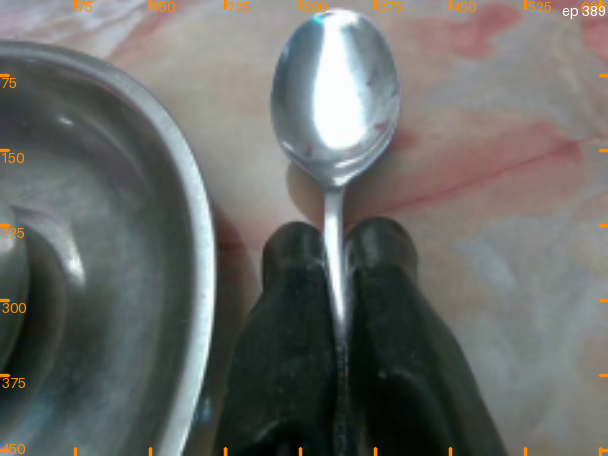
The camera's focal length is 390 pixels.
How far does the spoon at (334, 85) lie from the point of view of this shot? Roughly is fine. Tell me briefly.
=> The spoon at (334, 85) sits about 11 centimetres away.
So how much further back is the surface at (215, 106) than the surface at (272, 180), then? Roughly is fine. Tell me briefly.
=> Looks like 2 centimetres.
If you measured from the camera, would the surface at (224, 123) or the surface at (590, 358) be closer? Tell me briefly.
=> The surface at (590, 358), by the look of it.
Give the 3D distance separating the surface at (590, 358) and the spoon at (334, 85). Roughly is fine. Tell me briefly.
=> It's about 10 centimetres.
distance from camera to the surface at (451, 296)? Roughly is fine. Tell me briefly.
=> The surface at (451, 296) sits about 11 centimetres away.
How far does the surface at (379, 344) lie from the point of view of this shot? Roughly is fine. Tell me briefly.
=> 6 centimetres.
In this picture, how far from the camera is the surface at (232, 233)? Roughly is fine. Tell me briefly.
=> 12 centimetres from the camera.
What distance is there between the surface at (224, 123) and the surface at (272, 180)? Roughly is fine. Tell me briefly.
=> I'd say 3 centimetres.
